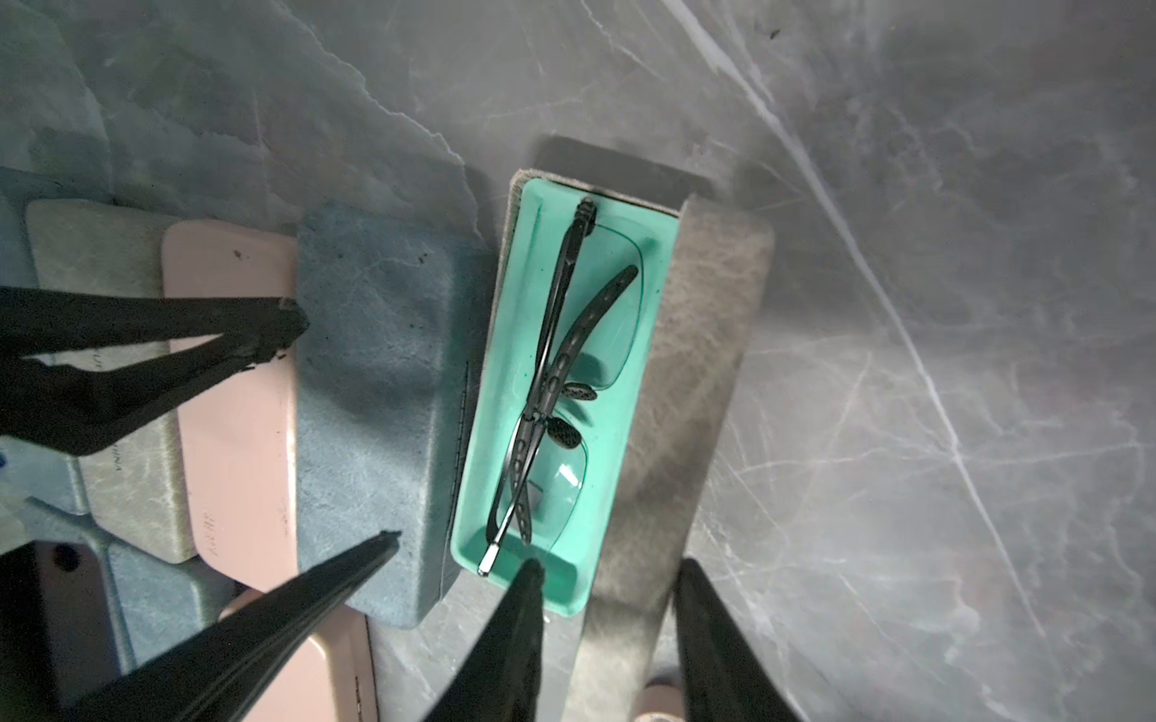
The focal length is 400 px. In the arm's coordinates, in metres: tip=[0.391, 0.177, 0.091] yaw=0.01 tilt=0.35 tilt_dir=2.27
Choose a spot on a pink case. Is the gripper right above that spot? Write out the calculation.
Pink case: at (218, 259)
Where the gripper would land: (592, 584)
Offset right in the image ≈ -0.164 m
Offset up in the image ≈ 0.071 m
Image right, in the arm's axes = (cos(yaw), sin(yaw)) = (cos(0.01), sin(0.01)) = (1.000, 0.010)
Image up, in the arm's axes = (-sin(yaw), cos(yaw)) = (-0.010, 1.000)
Move = offset right * image right + offset up * image up = -0.164 * (1.000, 0.010) + 0.071 * (-0.010, 1.000) = (-0.165, 0.069) m
Target = tip + move = (0.391, 0.177) + (-0.165, 0.069) = (0.226, 0.246) m
Length of the move = sqrt((-0.165)^2 + 0.069^2) = 0.179 m
Lined up (within 0.02 m)? 0.179 >= 0.02, so no
